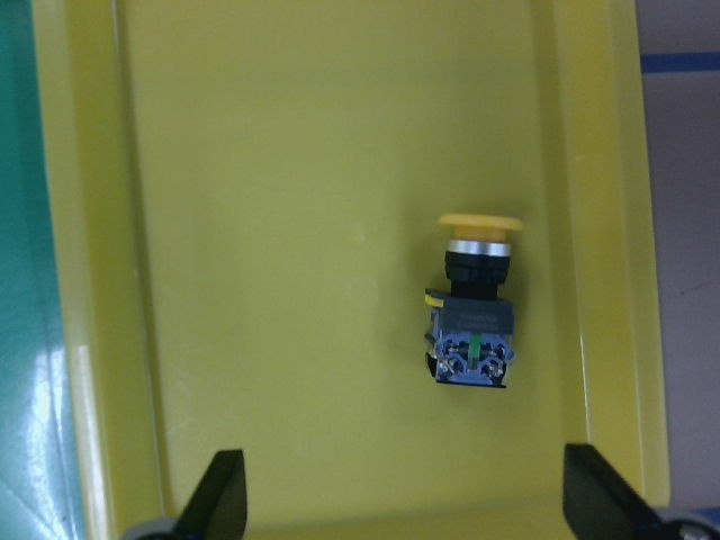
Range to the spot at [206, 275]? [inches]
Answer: 11.4in
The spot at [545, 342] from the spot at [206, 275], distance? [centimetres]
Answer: 19.4cm
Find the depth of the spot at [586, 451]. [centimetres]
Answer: 13.7cm
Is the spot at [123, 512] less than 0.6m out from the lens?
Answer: yep
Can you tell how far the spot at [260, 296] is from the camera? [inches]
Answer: 11.5in
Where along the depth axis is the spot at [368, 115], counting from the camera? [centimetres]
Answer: 29.1cm
